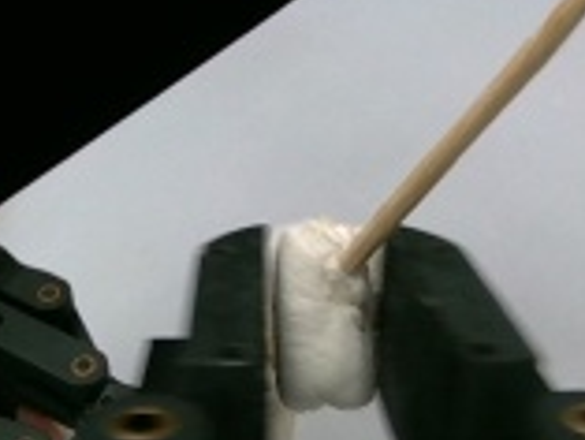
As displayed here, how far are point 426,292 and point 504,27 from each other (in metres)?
0.290

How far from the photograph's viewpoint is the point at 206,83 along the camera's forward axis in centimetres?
44.8

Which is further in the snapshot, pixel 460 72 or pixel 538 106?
pixel 460 72

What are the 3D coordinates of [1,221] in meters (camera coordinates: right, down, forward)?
(-0.159, 0.001, 0.436)

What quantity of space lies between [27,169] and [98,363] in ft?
3.363

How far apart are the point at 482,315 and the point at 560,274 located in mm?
170

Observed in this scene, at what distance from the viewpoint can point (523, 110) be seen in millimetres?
303

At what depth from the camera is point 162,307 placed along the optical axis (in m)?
0.314

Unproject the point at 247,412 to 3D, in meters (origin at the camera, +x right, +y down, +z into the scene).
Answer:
(-0.004, 0.017, 0.071)

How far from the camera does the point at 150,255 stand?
13.64 inches

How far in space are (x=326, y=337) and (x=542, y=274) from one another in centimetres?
16.6

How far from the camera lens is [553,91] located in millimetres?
303

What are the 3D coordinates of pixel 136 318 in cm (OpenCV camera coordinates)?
(-6.2, 3.9, 31.7)

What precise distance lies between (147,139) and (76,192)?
0.046m

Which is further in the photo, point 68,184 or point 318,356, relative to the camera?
point 68,184

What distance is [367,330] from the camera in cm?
9.5

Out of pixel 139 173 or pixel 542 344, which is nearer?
pixel 542 344

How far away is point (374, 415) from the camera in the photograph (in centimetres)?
23.2

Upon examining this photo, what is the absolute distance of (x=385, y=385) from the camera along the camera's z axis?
0.095m

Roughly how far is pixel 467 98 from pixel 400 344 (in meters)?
0.250

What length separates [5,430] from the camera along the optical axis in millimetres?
156

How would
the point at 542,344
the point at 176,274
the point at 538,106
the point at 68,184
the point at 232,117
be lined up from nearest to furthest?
the point at 542,344 < the point at 538,106 < the point at 176,274 < the point at 232,117 < the point at 68,184

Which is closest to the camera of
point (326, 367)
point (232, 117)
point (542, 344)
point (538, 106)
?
point (326, 367)
